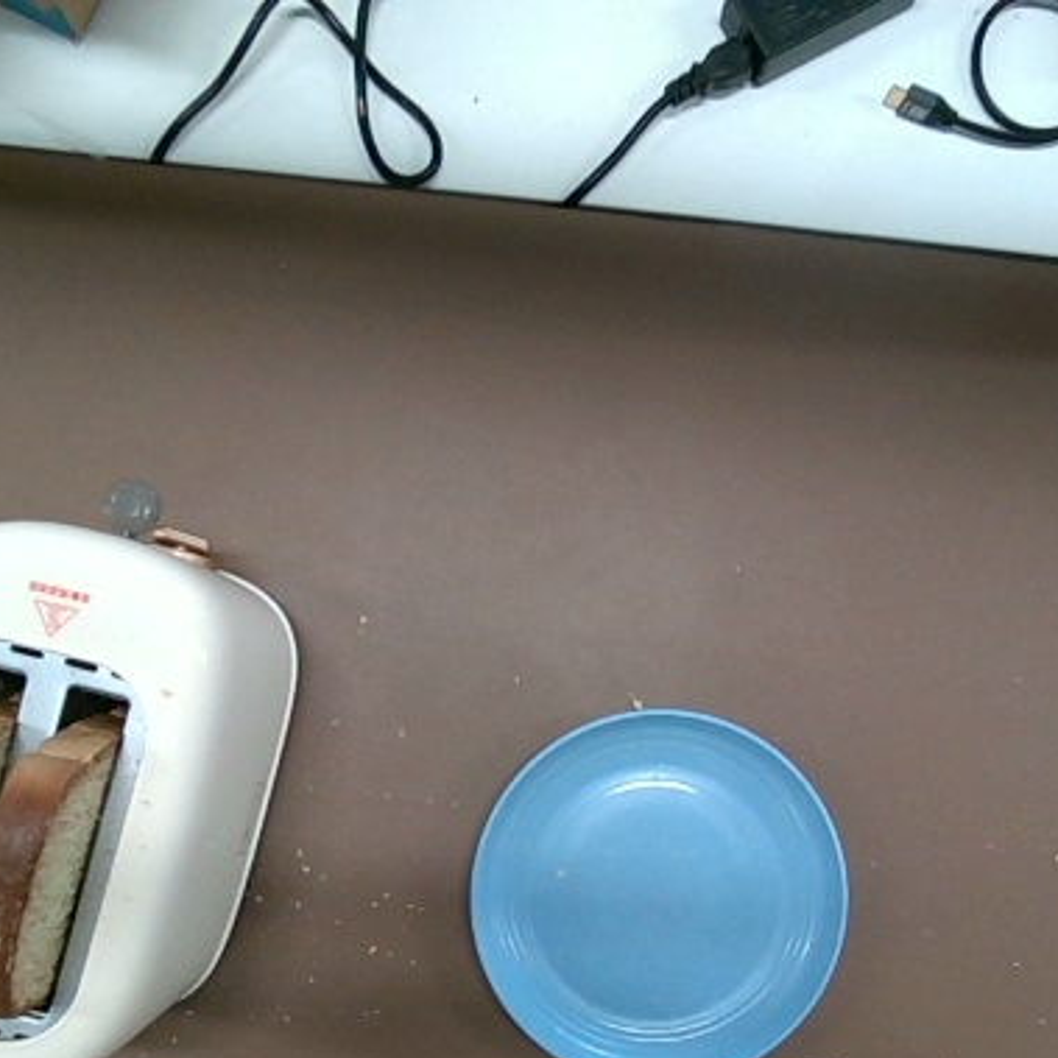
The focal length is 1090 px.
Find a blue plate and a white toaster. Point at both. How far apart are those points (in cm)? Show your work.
Blue plate: at (657, 863), depth ≈ 58.2 cm
White toaster: at (68, 621), depth ≈ 41.8 cm
Gap in the image plane ≈ 27.3 cm
Depth gap = 58.2 − 41.8 = 16.4 cm
Straight-line distance = √(gap in the image plane² + depth gap²) = √(27.3² + 16.4²) = 31.8 cm
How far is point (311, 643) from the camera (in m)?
0.583
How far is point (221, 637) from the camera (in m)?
0.437
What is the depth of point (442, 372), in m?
0.591
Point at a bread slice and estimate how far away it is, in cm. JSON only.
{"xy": [48, 808], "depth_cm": 37.2}
